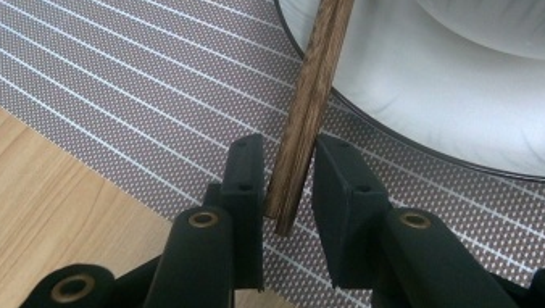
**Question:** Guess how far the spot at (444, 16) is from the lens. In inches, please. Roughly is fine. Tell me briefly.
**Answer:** In this image, the depth of the spot at (444, 16) is roughly 4 inches.

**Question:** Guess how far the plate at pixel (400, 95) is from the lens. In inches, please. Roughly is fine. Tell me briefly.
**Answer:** In this image, the depth of the plate at pixel (400, 95) is roughly 5 inches.

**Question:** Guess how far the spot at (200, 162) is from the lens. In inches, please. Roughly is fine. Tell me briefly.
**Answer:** In this image, the depth of the spot at (200, 162) is roughly 6 inches.

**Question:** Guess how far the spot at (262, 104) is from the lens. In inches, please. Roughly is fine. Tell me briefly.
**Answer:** In this image, the depth of the spot at (262, 104) is roughly 6 inches.

